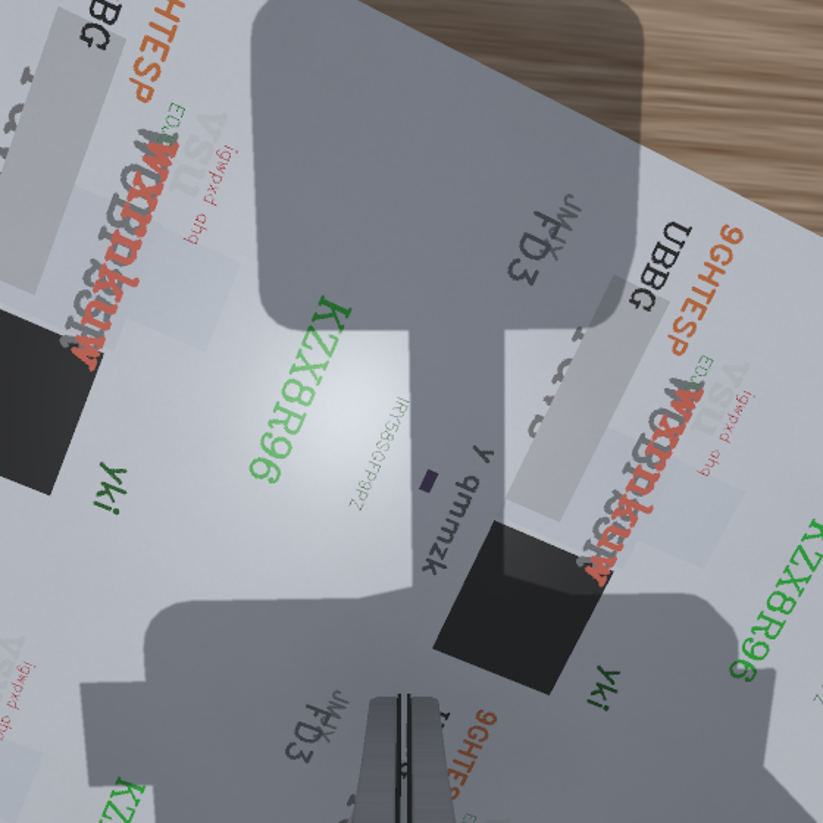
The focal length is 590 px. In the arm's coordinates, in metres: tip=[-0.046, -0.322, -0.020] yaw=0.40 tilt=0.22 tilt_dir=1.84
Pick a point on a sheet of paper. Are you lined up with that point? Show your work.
Sheet of paper: at (388, 435)
Where the gripper would land: (402, 672)
Error right in the picture ≈ -0.002 m
Error up in the picture ≈ 0.046 m
Picture right, in the arm's axes = (cos(yaw), sin(yaw)) = (cos(0.40), sin(0.40)) = (0.921, 0.389)
Picture up, in the arm's axes = (-sin(yaw), cos(yaw)) = (-0.389, 0.921)
Move = error right × picture right + error up × picture up = -0.002 × (0.921, 0.389) + 0.046 × (-0.389, 0.921) = (-0.020, 0.042) m
Target = tip + move = (-0.046, -0.322) + (-0.020, 0.042) = (-0.066, -0.280) m
Distance to move = √((-0.020)² + 0.042²) = 0.047 m
Lined up (within 0.02 m)? 0.047 ≥ 0.02, so no
